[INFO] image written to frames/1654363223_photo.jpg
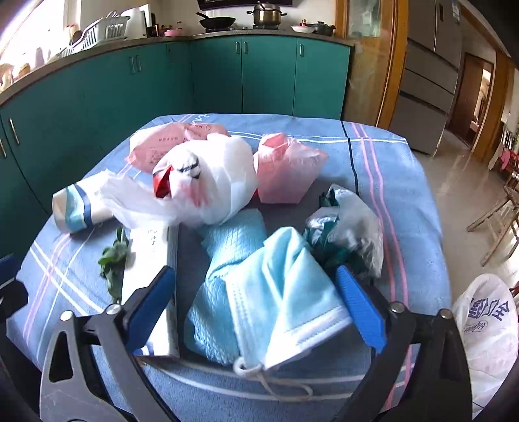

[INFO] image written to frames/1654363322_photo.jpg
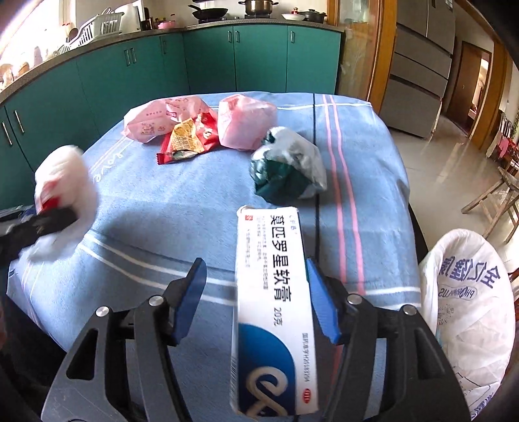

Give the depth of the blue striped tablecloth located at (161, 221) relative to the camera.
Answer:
around 167mm
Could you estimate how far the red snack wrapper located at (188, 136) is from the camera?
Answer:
around 232mm
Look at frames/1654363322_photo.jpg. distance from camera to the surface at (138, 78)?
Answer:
around 802mm
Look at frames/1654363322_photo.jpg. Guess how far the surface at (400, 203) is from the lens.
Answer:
around 164mm
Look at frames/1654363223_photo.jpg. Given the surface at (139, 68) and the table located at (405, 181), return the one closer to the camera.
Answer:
the table located at (405, 181)
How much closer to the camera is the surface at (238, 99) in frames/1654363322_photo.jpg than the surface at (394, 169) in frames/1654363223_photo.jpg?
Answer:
42mm
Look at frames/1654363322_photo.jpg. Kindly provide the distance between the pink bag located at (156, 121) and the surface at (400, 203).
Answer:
around 325mm
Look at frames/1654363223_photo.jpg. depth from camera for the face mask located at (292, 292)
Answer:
around 86mm
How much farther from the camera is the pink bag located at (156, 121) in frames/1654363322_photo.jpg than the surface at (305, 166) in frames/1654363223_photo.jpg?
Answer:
81mm
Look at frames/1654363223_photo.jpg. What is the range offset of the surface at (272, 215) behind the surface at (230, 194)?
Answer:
around 66mm
